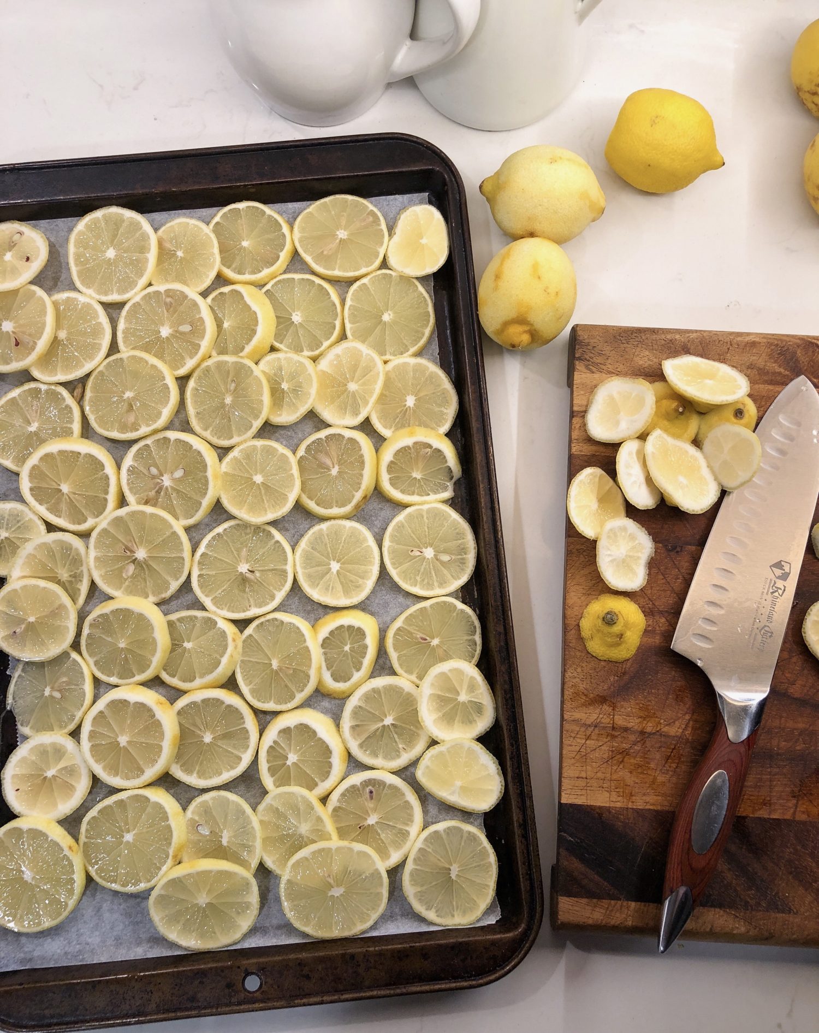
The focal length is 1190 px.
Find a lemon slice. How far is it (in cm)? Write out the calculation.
Position in the image: (132, 839)
Edges: (91, 876), (174, 800)
Apparent size = √((174 - 91)² + (876 - 800)²) = 113 px
True size ≈ 6.3 cm
Distance from the camera = focal length × true size / apparent size = 1190 × 6.3 / 113 = 66.3 cm
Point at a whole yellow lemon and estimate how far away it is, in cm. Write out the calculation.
Position in the image: (544, 194)
Edges: (480, 189), (604, 199)
Apparent size = √((604 - 480)² + (199 - 189)²) = 124 px
True size ≈ 7.3 cm
Distance from the camera = focal length × true size / apparent size = 1190 × 7.3 / 124 = 70.1 cm
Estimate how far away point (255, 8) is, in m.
0.650
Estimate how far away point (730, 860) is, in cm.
66.3
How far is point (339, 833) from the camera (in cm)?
66.7
